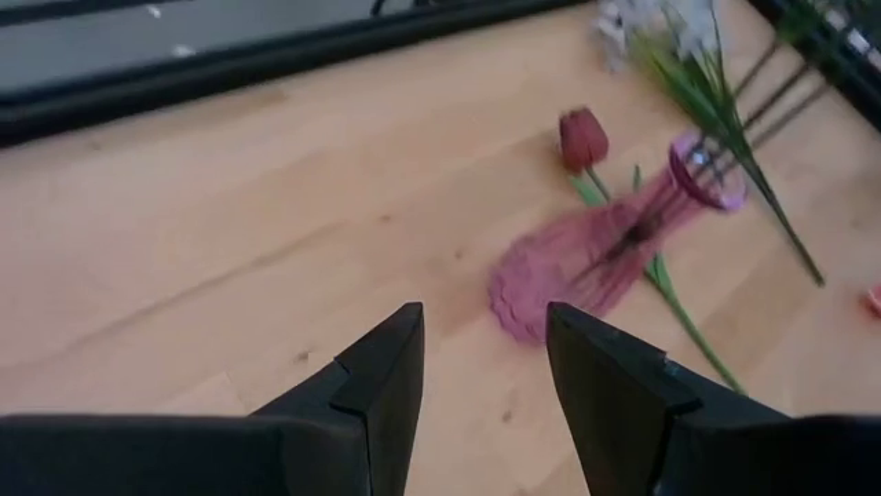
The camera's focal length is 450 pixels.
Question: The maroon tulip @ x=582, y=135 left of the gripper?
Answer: No

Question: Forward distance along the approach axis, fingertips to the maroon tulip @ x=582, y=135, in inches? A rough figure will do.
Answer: 10 in more.

